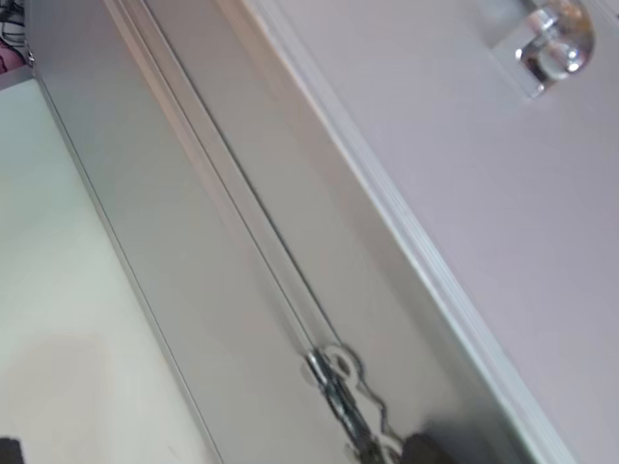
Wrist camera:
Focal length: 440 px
Query: Guess how far the spot at pixel column 437, row 303 is from the lens.
A: 3.4 inches B: 2.2 inches C: 5.3 inches D: 1.4 inches
Result: A: 3.4 inches
Query: Guess how far the spot at pixel column 152, row 131 is from the lens.
A: 11.0 inches B: 5.6 inches C: 2.9 inches
Result: B: 5.6 inches
Query: Guess how far the spot at pixel column 476, row 460 is from the lens.
A: 6.5 inches B: 1.1 inches C: 3.6 inches D: 2.0 inches
Result: C: 3.6 inches
Query: Guess how far the spot at pixel column 362, row 247 is from the lens.
A: 7.4 inches B: 3.7 inches
Result: B: 3.7 inches
